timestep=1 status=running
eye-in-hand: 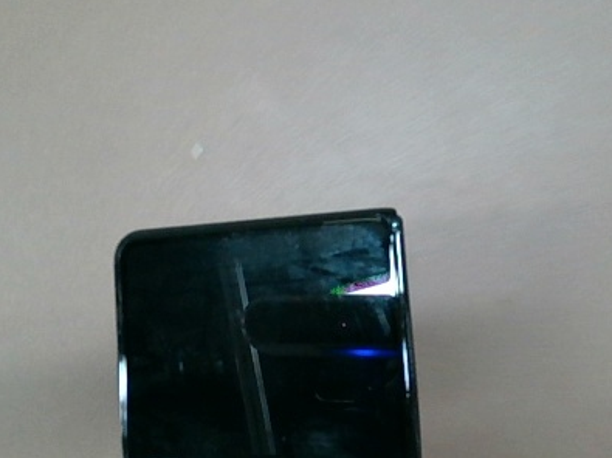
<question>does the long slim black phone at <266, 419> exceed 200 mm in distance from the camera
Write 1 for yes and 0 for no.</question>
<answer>0</answer>
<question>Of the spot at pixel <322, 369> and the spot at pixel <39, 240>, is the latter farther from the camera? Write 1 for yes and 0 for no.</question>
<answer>1</answer>
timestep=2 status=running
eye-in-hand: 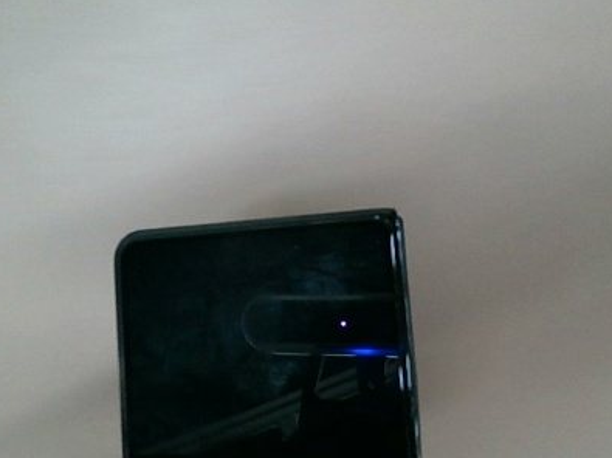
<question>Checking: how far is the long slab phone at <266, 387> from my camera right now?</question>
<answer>141 mm.</answer>
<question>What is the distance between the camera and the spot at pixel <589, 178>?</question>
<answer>Estimated at 285 mm.</answer>
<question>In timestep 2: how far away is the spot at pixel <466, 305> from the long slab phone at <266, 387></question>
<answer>Best guess: 172 mm.</answer>
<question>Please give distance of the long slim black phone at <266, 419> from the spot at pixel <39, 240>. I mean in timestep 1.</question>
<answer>They're about 122 mm apart.</answer>
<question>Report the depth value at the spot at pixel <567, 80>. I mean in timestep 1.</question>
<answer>Estimated at 210 mm.</answer>
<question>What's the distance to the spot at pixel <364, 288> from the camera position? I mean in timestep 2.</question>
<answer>Estimated at 141 mm.</answer>
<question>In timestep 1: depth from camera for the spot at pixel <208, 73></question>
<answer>214 mm or so.</answer>
